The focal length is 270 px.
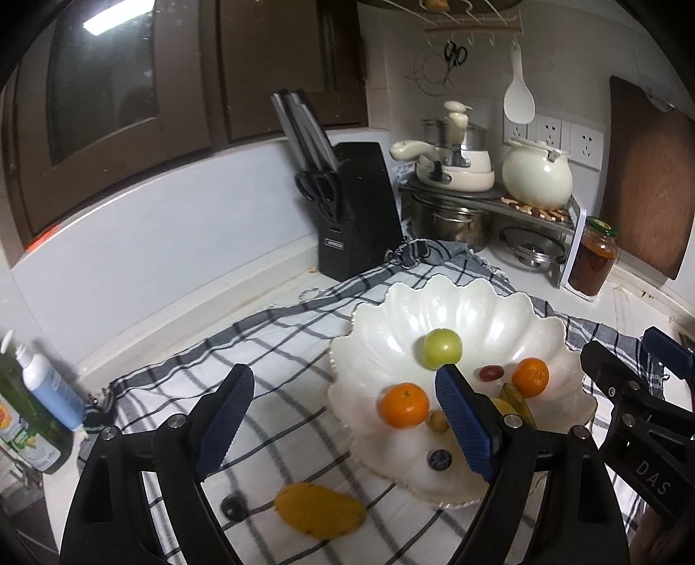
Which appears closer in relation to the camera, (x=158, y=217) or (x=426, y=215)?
(x=158, y=217)

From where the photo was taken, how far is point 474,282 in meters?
0.334

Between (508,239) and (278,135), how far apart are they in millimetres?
508

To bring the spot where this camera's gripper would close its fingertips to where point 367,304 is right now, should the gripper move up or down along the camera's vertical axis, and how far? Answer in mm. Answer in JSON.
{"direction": "up", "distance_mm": 24}

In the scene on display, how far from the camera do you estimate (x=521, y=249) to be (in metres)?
0.439

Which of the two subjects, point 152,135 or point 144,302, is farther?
point 144,302

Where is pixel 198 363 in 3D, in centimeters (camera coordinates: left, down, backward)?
(21.1, 9.8, -33.6)

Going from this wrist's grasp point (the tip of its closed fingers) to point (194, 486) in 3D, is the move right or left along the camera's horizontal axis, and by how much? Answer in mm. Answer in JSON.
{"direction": "left", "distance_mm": 37}

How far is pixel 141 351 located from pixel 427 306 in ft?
1.424

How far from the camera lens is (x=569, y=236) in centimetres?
45.4

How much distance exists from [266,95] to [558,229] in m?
0.587

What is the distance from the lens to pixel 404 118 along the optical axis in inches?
21.22

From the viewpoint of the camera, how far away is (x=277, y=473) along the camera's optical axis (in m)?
0.217

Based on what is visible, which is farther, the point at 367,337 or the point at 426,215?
the point at 426,215

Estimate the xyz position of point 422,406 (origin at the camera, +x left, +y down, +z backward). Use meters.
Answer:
(-0.074, 0.106, -0.231)

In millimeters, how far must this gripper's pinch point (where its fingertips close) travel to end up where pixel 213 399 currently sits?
67

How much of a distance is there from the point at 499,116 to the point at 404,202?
1.132 feet

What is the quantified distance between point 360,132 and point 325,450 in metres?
0.577

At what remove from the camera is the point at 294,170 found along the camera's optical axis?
42.6 cm

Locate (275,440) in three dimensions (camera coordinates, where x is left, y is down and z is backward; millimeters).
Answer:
(74, 153, -248)

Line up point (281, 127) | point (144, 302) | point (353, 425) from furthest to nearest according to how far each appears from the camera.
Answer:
point (281, 127) > point (144, 302) > point (353, 425)

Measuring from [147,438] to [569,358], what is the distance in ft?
1.184

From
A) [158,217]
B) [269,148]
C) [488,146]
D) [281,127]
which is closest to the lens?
[158,217]

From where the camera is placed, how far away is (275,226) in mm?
450

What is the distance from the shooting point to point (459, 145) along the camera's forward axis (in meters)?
0.424

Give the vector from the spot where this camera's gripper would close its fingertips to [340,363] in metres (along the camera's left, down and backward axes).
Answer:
(0.004, 0.033, -0.128)

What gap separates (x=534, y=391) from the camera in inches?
8.84
